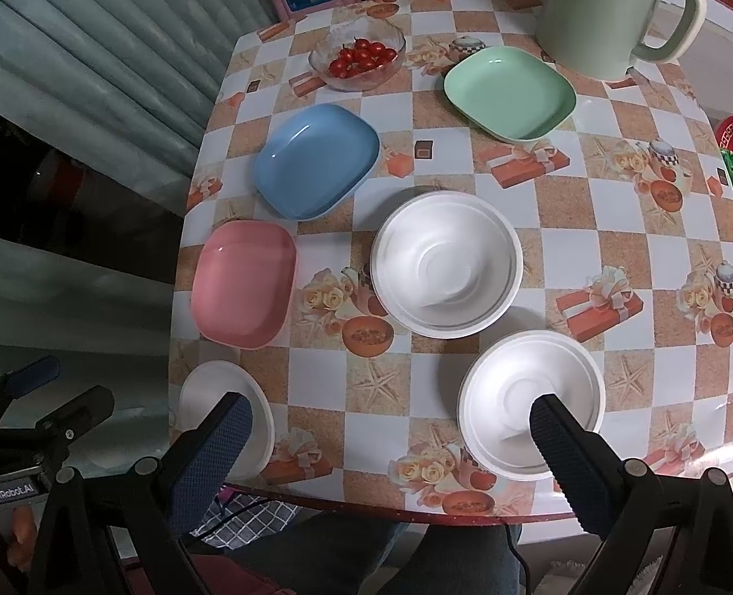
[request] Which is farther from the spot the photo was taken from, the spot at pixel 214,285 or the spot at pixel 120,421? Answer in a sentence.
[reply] Of the spot at pixel 214,285 and the spot at pixel 120,421, the more distant from the viewpoint is the spot at pixel 120,421.
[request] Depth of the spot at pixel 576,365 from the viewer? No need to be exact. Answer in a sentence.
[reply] The depth of the spot at pixel 576,365 is 25 centimetres.
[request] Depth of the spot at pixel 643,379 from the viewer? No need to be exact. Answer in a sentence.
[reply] The distance between the lens and the spot at pixel 643,379 is 24 centimetres.
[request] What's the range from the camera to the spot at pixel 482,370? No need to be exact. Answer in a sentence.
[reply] The spot at pixel 482,370 has a depth from the camera of 27 centimetres.
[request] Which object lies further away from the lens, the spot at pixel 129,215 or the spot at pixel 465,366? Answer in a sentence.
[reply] Of the spot at pixel 129,215 and the spot at pixel 465,366, the camera is farther from the spot at pixel 129,215.
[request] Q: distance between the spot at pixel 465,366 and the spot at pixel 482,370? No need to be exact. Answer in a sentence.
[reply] Between the spot at pixel 465,366 and the spot at pixel 482,370, the distance is 2 centimetres.
